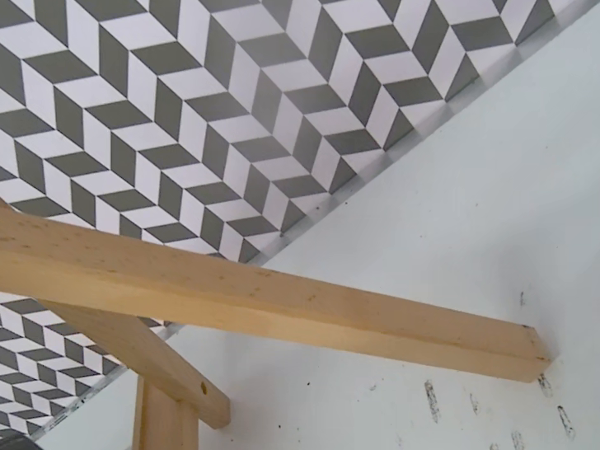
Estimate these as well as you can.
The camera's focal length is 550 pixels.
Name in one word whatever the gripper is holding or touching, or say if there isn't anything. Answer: Nothing
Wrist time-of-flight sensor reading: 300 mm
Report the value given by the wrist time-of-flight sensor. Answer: 300 mm
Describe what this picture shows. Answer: Light wooden beams stand out in front of a pale, scuffed surface and an area with a dark grey and white geometric pattern.
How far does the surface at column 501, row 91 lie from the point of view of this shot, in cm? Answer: Roughly 34.4 centimetres from the viewpoint.
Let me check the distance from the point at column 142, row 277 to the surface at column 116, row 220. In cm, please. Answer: 26.6 centimetres or so.
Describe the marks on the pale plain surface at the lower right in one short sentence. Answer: It has several small dark scuff marks.
